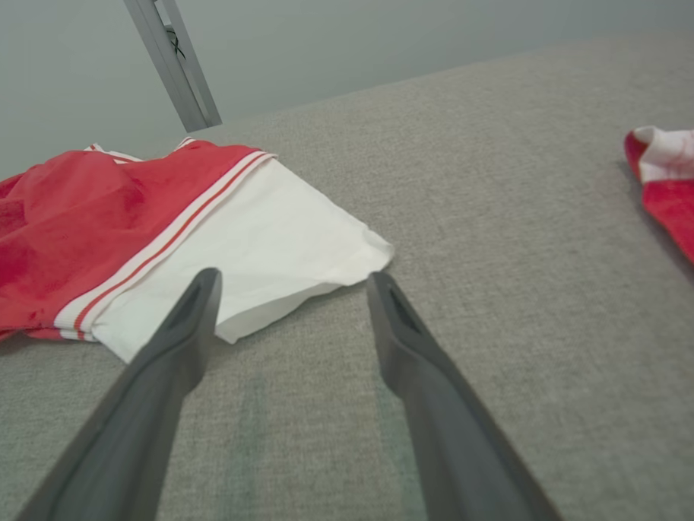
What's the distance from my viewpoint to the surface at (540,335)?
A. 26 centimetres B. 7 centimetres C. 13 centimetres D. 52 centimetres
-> C. 13 centimetres
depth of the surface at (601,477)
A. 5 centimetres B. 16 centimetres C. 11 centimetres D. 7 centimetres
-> C. 11 centimetres
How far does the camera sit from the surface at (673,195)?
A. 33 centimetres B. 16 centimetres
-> B. 16 centimetres
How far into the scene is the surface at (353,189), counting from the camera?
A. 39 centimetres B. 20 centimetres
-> B. 20 centimetres
